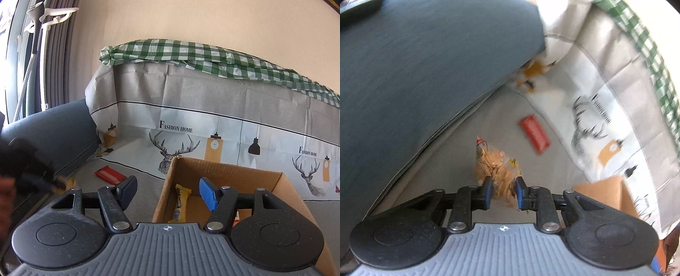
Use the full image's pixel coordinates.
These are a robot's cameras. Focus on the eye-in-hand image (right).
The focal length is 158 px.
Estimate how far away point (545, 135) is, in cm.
34.7
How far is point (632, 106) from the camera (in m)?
0.41
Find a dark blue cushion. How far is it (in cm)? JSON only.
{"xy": [425, 74], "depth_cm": 7.8}
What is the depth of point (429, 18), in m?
0.07
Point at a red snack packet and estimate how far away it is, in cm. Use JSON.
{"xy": [534, 133], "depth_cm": 32.3}
